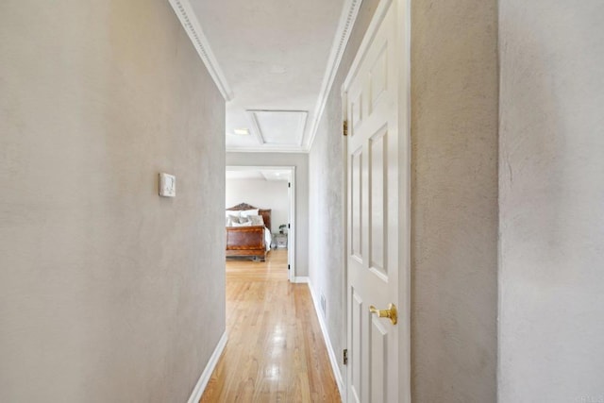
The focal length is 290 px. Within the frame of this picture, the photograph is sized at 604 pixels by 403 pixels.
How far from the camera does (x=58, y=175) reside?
0.75m

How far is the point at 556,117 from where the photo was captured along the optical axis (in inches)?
15.8

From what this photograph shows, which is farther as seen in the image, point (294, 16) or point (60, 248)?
point (294, 16)

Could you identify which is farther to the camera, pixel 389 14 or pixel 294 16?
pixel 294 16

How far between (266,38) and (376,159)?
129 centimetres

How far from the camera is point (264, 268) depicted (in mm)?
5840

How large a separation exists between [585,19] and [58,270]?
113 centimetres

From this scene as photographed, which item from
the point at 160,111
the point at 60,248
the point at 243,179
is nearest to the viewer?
the point at 60,248

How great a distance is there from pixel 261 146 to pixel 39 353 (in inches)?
170

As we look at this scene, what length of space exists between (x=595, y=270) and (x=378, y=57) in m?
1.03

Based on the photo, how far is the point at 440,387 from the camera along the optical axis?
709 mm

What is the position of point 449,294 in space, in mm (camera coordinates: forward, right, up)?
(667, 339, -215)

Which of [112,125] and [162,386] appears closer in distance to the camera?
[112,125]

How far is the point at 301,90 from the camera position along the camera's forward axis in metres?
2.76

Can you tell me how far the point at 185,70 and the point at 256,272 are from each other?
4.35 metres

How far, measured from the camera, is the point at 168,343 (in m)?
1.46

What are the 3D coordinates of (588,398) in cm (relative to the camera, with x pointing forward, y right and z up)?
(36, 36, -25)

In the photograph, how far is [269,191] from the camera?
29.6 feet

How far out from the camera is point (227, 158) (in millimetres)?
4922

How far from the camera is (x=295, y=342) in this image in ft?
8.79

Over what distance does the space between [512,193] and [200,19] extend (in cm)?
190

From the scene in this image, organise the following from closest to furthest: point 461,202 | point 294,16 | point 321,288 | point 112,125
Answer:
point 461,202 < point 112,125 < point 294,16 < point 321,288

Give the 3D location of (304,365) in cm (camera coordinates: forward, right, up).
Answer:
(229, 2, -130)
